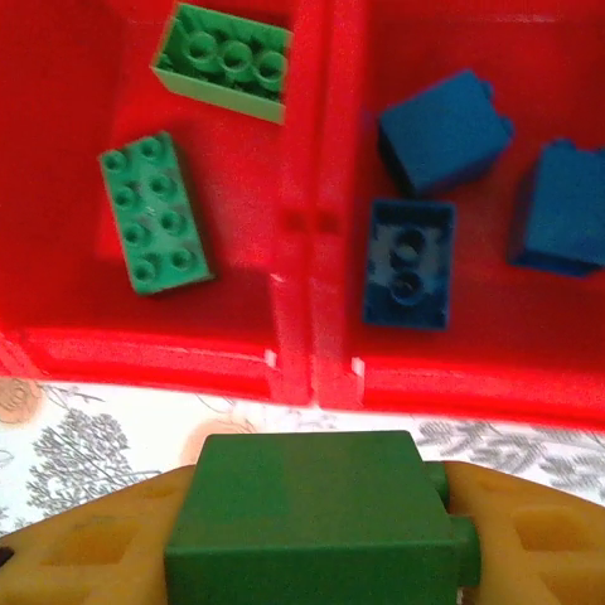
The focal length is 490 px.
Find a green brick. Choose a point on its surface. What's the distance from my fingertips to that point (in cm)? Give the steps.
Where the fingertips would meet: pixel (323, 489), depth ≈ 9.3 cm
Green brick: pixel (318, 517), depth ≈ 6.4 cm
Forward = object depth - fingertip depth = 6.4 - 9.3 = -2.9 cm
Right of the fingertips ≈ -0.1 cm
Down from the fingertips ≈ -0.8 cm
Total distance = sqrt(forward^2 + right^2 + down^2) = sqrt((-2.9)^2 + (-0.1)^2 + (-0.8)^2) = 3.0 cm
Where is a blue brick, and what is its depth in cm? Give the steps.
Pixel: (444, 138)
Edges: (387, 167), (495, 111)
Span in pixels = sqrt((495 - 387)^2 + (167 - 111)^2) = 122 px
Actual span ≈ 4.3 cm
Depth = focal length * actual span / span in pixels = 490 * 4.3 / 122 = 17.3 cm
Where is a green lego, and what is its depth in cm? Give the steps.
Pixel: (160, 242)
Edges: (130, 144), (174, 286)
Span in pixels = sqrt((174 - 130)^2 + (286 - 144)^2) = 149 px
Actual span ≈ 6.4 cm
Depth = focal length * actual span / span in pixels = 490 * 6.4 / 149 = 21.0 cm
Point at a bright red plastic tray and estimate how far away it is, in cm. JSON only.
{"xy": [34, 87], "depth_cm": 17.9}
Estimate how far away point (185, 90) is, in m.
0.213
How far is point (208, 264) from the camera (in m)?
0.200
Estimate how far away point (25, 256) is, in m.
0.181
